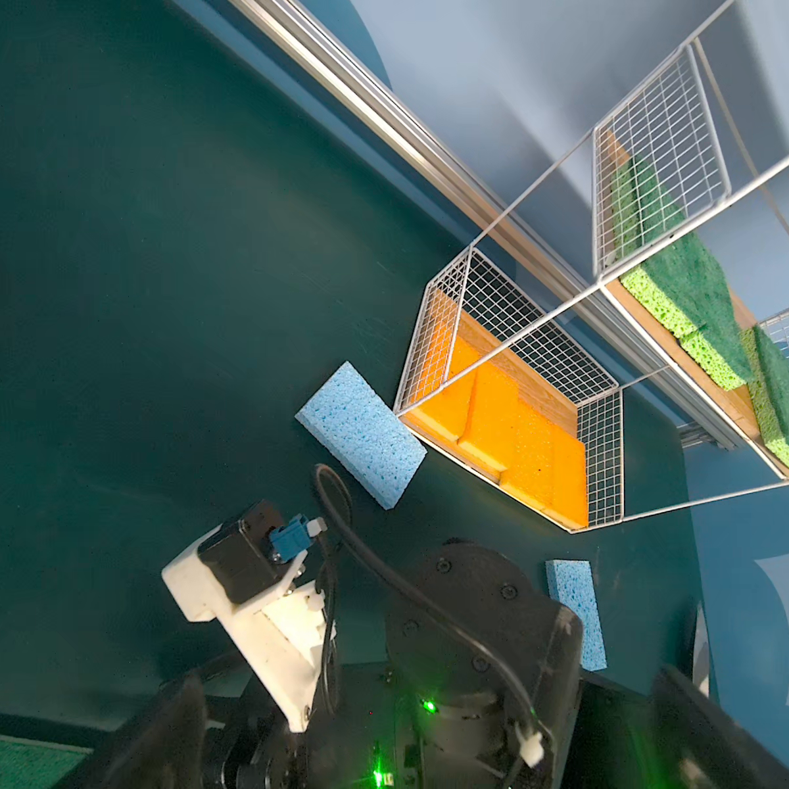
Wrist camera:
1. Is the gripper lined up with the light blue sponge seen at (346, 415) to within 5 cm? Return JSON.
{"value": false}
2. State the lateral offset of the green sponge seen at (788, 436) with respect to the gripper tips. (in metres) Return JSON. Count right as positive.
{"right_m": 0.288}
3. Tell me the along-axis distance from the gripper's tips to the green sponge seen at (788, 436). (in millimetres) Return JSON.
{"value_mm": 248}
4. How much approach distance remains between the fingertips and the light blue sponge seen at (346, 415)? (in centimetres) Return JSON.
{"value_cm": 29.1}
